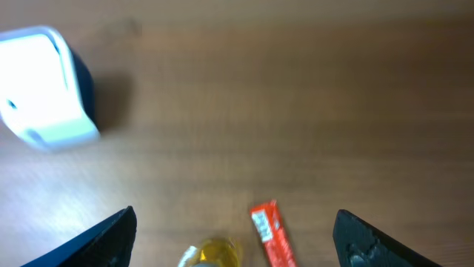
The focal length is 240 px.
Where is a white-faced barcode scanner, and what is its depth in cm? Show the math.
Pixel: (47, 84)
Edge pixels: (37, 26), (53, 149)
Span in the image = sqrt((53 - 37)^2 + (149 - 26)^2) = 124 px
Physical span: about 15.1 cm
Depth = focal length * physical span / span in the image = 240 * 15.1 / 124 = 29.2 cm
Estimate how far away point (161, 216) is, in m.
0.282
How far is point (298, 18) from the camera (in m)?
0.393
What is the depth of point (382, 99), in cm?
33.8
